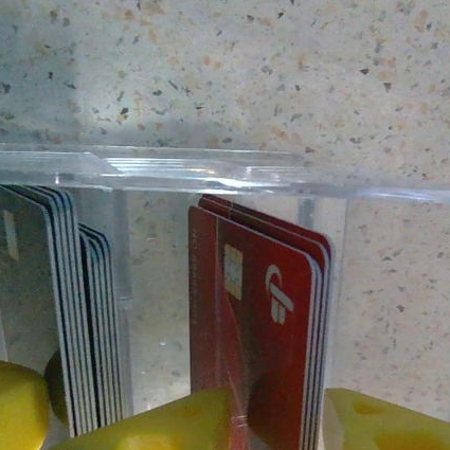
up or down in the cam view to aim at the red credit card near column 253, row 284
a: up b: down
Answer:
a
Along the viewing direction, how far away is the red credit card near column 253, row 284?
a: 5 cm b: 31 cm c: 9 cm d: 17 cm
Answer:
c
